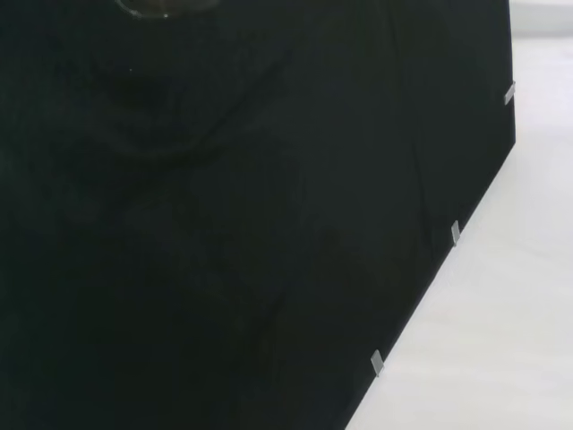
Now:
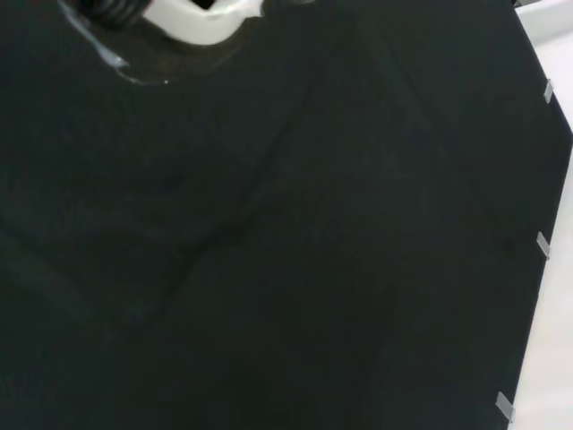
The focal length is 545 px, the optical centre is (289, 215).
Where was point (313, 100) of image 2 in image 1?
[303, 48]
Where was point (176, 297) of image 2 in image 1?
[124, 212]
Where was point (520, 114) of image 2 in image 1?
[478, 109]
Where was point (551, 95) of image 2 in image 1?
[511, 98]
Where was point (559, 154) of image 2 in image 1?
[496, 154]
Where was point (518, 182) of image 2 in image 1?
[455, 171]
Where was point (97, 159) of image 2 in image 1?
[80, 56]
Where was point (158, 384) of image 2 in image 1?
[87, 289]
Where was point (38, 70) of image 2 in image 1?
out of view
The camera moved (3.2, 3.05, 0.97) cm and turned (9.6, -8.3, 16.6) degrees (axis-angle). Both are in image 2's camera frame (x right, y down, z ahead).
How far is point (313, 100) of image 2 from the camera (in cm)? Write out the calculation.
In image 1: (303, 48)
Lens distortion: small
Corrected for the turn = (303, 48) rotated by (-9.6, 8.3, -16.6) degrees = (346, 133)
Disparity in x = 346 - 313 = 33 px
Pixels from centre = 346 - 289 = 57 px
Depth = (focal length × move right - pixels from centre × move ahead) / disparity = (545 × 3.2 - 57 × 0.97) / 33 = (1744 - 55.29) / 33 = 1688.71 / 33 = 51.2 cm
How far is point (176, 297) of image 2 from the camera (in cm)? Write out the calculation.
In image 1: (124, 212)
Lens distortion: small
Corrected for the turn = (124, 212) rotated by (-9.6, 8.3, -16.6) degrees = (223, 337)
Disparity in x = 223 - 176 = 47 px
Pixels from centre = 223 - 289 = -66 px
Depth = (focal length × move right - pixels from centre × move ahead) / disparity = (545 × 3.2 - (-66) × 0.97) / 47 = (1744 - (-64.02)) / 47 = 1808.02 / 47 = 38.5 cm
